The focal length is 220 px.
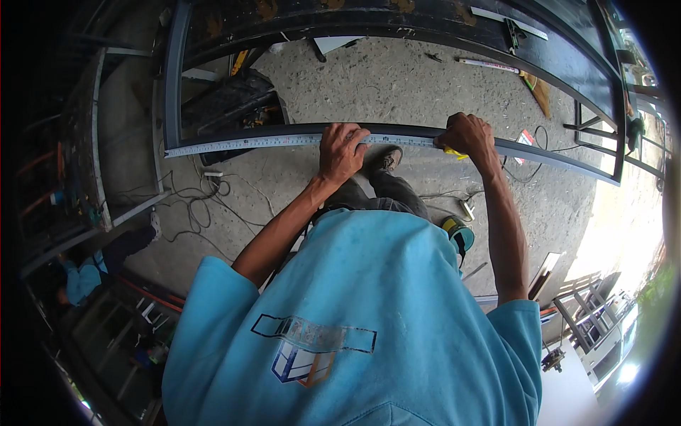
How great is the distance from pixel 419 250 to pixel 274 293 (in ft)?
0.687

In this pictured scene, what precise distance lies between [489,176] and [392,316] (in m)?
0.252

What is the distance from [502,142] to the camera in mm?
1092

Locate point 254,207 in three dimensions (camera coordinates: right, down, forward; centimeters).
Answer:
(-61.9, -1.8, 135.6)

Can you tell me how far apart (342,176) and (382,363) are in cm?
32.2

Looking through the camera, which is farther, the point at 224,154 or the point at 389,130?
the point at 224,154

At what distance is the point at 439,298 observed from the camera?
241 millimetres

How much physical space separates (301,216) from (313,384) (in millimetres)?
289

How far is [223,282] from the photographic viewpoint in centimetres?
23.3

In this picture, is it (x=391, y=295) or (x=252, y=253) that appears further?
(x=252, y=253)

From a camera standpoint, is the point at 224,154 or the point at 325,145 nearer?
the point at 325,145

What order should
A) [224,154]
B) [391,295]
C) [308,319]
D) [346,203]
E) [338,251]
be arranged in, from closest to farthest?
[308,319] < [391,295] < [338,251] < [346,203] < [224,154]

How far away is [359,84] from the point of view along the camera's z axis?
3.502ft

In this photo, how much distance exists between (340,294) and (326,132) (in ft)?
0.958

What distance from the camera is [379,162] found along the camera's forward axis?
3.778 ft

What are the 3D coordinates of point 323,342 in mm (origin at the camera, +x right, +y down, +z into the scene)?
(-22, 119, 168)

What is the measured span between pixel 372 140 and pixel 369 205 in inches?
5.32

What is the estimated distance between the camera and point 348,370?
142 millimetres

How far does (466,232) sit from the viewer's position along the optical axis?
43.06 inches

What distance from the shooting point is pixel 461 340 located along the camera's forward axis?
0.595 ft

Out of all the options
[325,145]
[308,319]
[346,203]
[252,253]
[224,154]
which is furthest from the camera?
[224,154]

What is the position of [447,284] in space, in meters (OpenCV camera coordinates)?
(0.137, 0.102, 0.262)

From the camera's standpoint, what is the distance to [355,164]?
0.403 m
